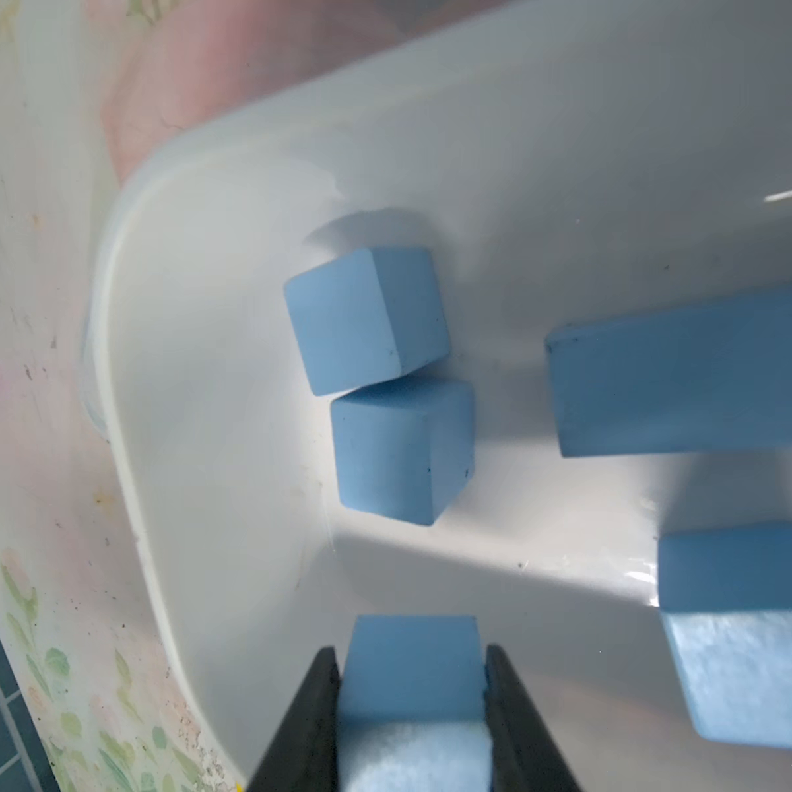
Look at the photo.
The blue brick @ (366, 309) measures four centimetres across.
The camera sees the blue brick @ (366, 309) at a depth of eleven centimetres.
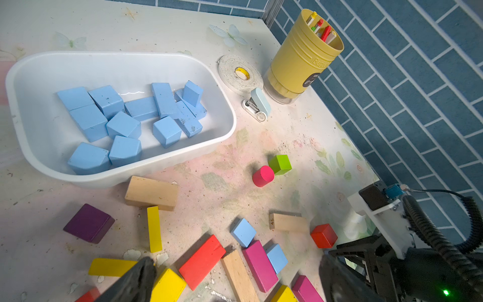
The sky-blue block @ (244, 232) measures three centimetres across.
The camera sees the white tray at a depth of twenty centimetres.
